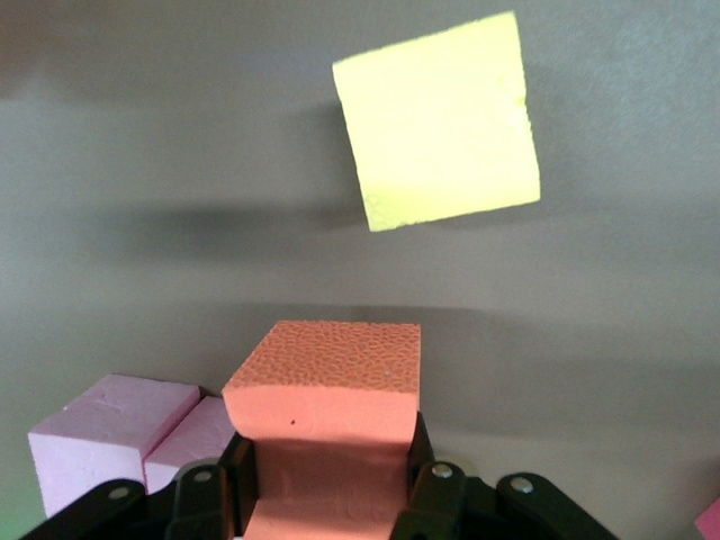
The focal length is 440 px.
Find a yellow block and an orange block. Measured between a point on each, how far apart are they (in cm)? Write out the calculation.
Yellow block: pixel (433, 104), depth ≈ 14.0 cm
Orange block: pixel (323, 396), depth ≈ 12.6 cm
Offset across the image ≈ 9.7 cm
Depth offset = 14.0 - 12.6 = 1.4 cm
Straight-line distance = sqrt(offset across the image^2 + depth offset^2) = sqrt(9.7^2 + 1.4^2) = 9.8 cm
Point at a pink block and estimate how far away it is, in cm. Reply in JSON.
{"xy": [98, 439], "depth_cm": 21.5}
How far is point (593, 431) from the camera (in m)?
0.23
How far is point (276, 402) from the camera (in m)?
0.13
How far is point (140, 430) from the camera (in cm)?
22.3
